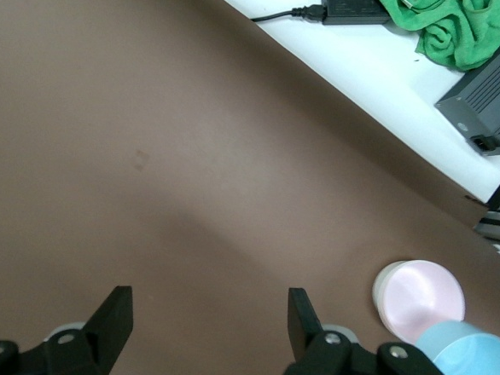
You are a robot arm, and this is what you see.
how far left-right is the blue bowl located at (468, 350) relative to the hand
12.2 inches right
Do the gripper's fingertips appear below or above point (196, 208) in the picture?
Below
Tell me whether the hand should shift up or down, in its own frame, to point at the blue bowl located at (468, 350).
Down
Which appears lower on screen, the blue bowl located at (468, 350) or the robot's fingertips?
The blue bowl located at (468, 350)
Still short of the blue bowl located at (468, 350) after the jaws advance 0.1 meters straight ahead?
Yes
